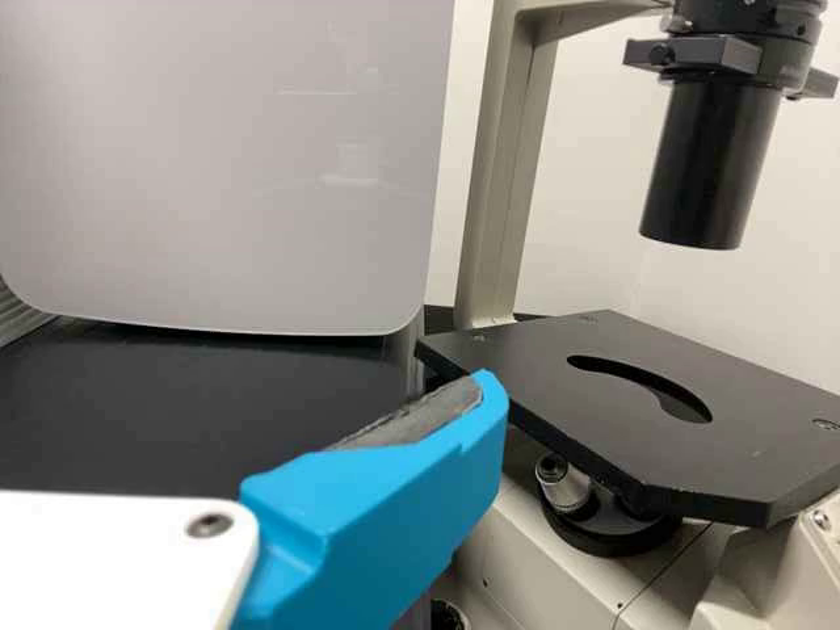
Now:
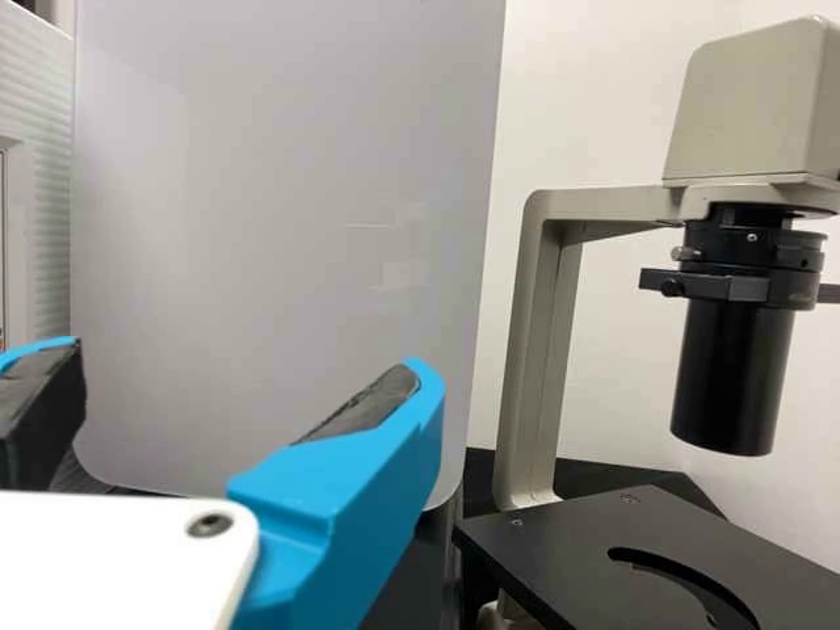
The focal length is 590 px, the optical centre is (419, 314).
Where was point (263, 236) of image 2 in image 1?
[194, 26]
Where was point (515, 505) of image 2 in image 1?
[474, 326]
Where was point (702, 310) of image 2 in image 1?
[687, 92]
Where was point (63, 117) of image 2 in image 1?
out of view
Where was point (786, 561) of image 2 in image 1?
[736, 365]
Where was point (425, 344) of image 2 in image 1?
[385, 157]
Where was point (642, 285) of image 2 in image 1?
[627, 61]
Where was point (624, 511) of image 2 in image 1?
[582, 328]
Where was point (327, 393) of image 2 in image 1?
[280, 212]
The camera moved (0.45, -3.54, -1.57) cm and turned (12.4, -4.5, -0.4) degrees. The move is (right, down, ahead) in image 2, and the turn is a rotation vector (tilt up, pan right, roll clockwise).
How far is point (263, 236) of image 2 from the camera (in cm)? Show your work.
In image 1: (194, 26)
Lens distortion: small
Corrected for the turn = (194, 26) rotated by (-12.4, 4.5, 0.4) degrees = (262, 175)
Parallax in y = 175 - 236 = -61 px
Pixels from centre = 175 - 314 = -139 px
Depth = (focal length * move down - pixels from centre * move ahead) / parallax = (590 * (-3.54) - (-139) * (-1.57)) / (-61) = (-2088.6 - 218.23) / (-61) = -2306.83 / (-61) = 37.8 cm
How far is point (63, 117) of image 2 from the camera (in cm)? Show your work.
In image 1: out of view, so can't triangulate
Depth by eye: about 42.3 cm
